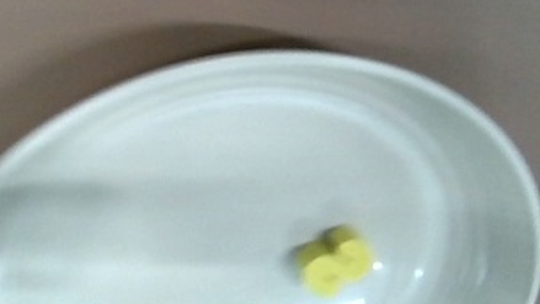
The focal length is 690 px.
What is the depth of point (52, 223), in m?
0.209
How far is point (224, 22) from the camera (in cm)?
19.4
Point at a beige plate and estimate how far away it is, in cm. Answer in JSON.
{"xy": [105, 207], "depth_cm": 21.1}
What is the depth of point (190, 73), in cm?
18.0
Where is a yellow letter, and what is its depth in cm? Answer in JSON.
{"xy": [336, 258], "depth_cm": 23.1}
